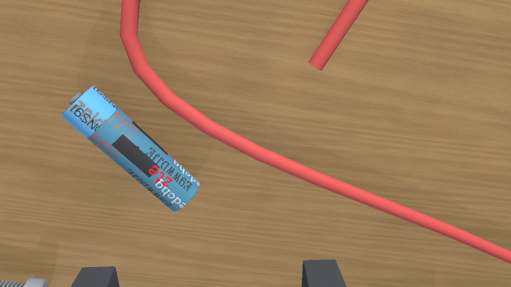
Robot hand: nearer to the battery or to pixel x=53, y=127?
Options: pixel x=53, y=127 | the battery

the battery

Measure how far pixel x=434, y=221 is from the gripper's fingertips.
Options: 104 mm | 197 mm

104 mm

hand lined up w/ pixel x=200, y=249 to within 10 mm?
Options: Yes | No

No

